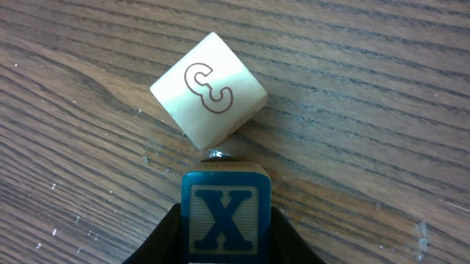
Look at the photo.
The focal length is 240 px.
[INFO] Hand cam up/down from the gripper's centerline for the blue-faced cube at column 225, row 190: up
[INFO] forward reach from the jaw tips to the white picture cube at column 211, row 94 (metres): 0.007
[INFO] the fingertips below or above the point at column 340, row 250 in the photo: above
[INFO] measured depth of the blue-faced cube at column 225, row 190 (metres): 0.076
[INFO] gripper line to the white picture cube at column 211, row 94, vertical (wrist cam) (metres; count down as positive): -0.049
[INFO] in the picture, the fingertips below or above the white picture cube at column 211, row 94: below
